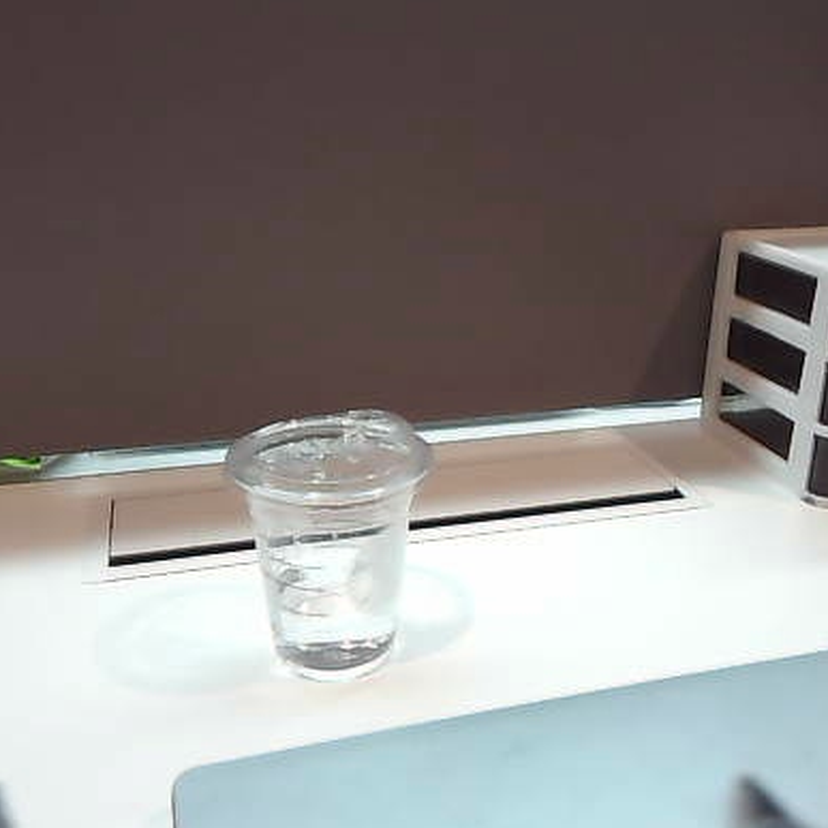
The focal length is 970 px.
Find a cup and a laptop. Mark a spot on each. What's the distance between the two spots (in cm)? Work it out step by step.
Cup: at (328, 542), depth ≈ 42.7 cm
Laptop: at (610, 811), depth ≈ 35.7 cm
Difference in the image plane ≈ 14.5 cm
Depth difference = 42.7 − 35.7 = 7.0 cm
Distance = √(difference in the image plane² + depth difference²) = √(14.5² + 7.0²) = 16.1 cm
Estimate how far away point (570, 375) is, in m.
0.73
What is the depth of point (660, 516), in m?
0.64
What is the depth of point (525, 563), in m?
0.57
